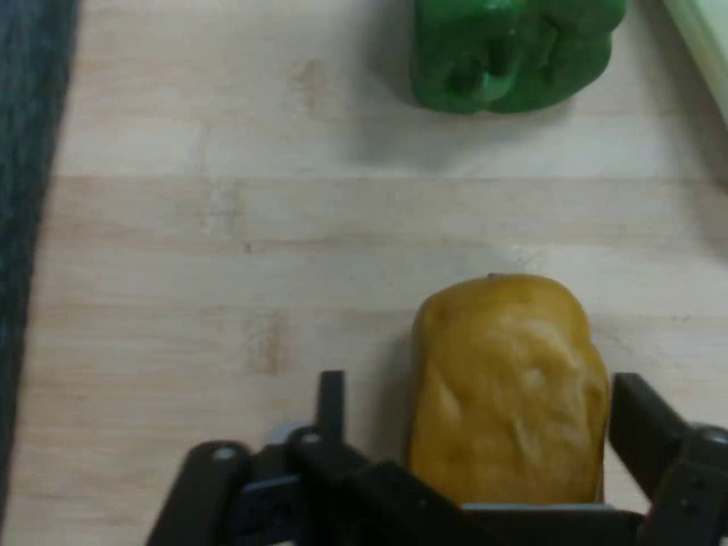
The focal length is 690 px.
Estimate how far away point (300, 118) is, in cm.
24.7
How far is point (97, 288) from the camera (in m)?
0.236
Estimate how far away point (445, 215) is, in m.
0.236
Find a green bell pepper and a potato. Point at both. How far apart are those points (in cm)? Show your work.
Green bell pepper: at (512, 51), depth ≈ 20.6 cm
Potato: at (505, 342), depth ≈ 16.9 cm
Gap across the image ≈ 8.4 cm
Depth gap = 20.6 − 16.9 = 3.7 cm
Distance = √(gap across the image² + depth gap²) = √(8.4² + 3.7²) = 9.2 cm
